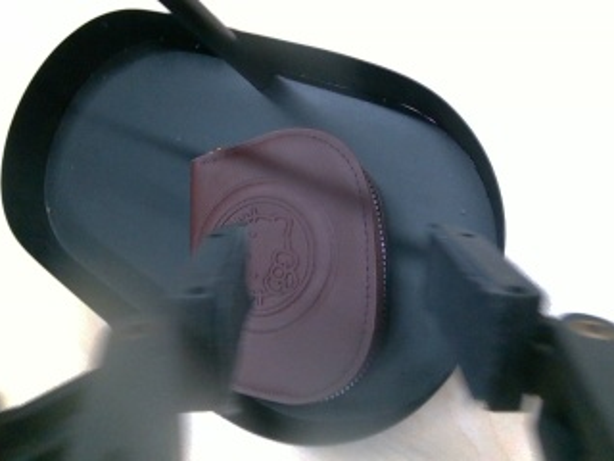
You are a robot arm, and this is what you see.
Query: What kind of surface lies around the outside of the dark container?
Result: A pale, brightly lit surface
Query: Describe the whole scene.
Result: A brown zipped pouch with a round embossed cartoon design lies in a dark, rounded tray. The tray sits on a bright, pale surface, and a dark rod crosses its rim at the top. Blurry dark gripper fingers reach in from the bottom of the view.
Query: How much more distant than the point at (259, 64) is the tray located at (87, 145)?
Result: approximately 0.055 m
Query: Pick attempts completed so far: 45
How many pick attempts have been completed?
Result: 45 attempts
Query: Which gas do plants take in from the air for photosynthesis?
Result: Carbon dioxide
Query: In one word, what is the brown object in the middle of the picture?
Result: Pouch
